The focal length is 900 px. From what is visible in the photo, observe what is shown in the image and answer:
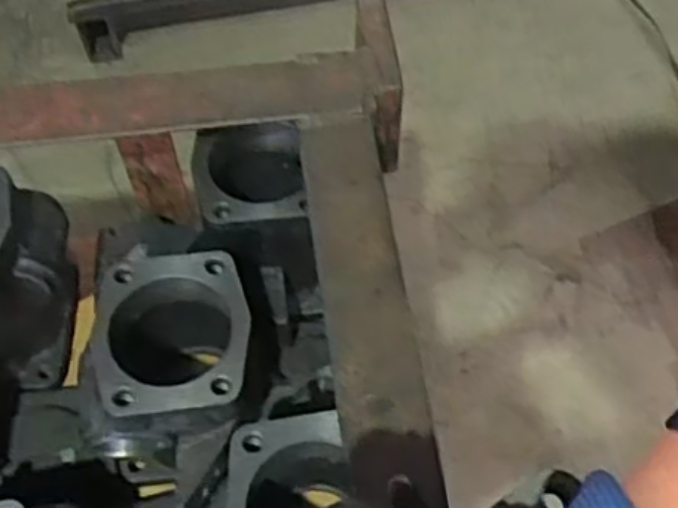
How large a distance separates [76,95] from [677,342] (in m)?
0.908

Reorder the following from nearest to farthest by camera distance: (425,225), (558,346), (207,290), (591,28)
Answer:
(207,290), (558,346), (425,225), (591,28)

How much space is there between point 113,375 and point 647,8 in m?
1.329

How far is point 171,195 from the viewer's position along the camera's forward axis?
72.8 cm

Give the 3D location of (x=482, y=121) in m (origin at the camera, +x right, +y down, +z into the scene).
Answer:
(0.235, -0.218, 1.460)

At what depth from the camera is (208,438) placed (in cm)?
57.8

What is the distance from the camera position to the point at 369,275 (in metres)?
0.538

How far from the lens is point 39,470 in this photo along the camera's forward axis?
609 mm

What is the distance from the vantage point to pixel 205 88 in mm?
602

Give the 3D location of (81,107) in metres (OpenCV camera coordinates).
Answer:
(-0.169, -0.096, 0.596)

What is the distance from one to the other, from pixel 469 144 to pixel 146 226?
0.815 m

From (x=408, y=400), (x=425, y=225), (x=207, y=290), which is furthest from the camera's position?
(x=425, y=225)

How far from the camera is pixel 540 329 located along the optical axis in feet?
4.092

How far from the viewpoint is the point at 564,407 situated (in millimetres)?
1202

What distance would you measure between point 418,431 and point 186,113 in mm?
259

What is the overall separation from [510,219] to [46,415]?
85.7 centimetres

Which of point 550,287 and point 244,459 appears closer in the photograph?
point 244,459

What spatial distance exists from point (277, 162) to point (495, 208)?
2.447 ft

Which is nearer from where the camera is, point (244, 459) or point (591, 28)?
point (244, 459)

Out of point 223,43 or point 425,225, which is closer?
point 425,225

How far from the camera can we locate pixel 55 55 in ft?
4.977

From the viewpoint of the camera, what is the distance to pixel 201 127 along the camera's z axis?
592 millimetres

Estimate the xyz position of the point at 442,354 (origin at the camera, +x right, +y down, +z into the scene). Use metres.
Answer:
(0.143, 0.139, 1.238)
